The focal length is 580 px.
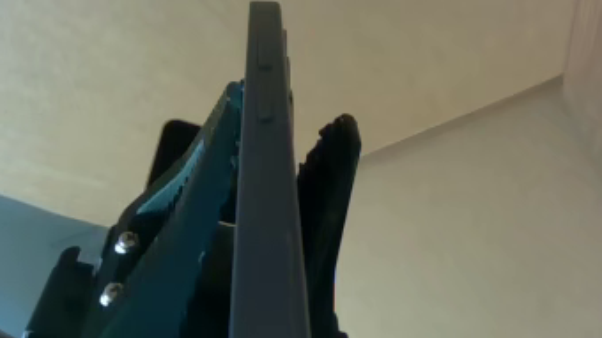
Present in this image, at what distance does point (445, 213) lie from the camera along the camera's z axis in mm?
1010

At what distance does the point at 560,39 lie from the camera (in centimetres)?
80.9

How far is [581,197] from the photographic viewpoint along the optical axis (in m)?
0.949

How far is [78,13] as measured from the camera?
50.2 cm

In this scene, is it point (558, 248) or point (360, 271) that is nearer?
point (558, 248)

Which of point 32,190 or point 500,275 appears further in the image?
point 500,275

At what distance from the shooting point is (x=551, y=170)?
0.973 meters

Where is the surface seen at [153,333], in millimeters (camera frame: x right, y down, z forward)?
(-36, 40, 136)

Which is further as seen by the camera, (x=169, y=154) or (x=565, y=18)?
(x=565, y=18)

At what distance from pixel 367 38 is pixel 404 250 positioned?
46.8 centimetres

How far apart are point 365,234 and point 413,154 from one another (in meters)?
0.168

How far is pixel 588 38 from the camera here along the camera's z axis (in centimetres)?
71.5

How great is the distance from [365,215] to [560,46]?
0.421 m

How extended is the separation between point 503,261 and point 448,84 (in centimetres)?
33.0

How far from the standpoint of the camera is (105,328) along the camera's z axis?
13.6 centimetres

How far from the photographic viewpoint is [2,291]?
2.975 metres

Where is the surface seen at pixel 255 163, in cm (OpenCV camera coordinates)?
(-0.8, -0.1, 10.4)

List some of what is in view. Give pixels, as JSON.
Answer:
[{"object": "phone", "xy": [255, 206]}]
